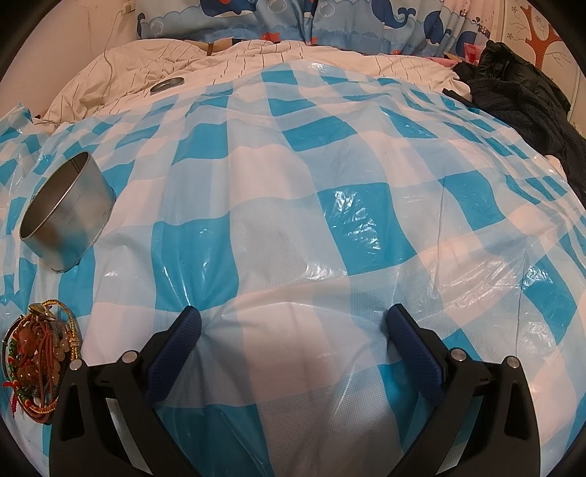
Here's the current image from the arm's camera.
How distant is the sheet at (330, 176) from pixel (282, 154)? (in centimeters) 3.9 cm
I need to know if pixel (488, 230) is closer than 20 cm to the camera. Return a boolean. true
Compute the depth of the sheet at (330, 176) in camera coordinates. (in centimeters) 14.1 cm
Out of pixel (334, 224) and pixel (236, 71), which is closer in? pixel (334, 224)
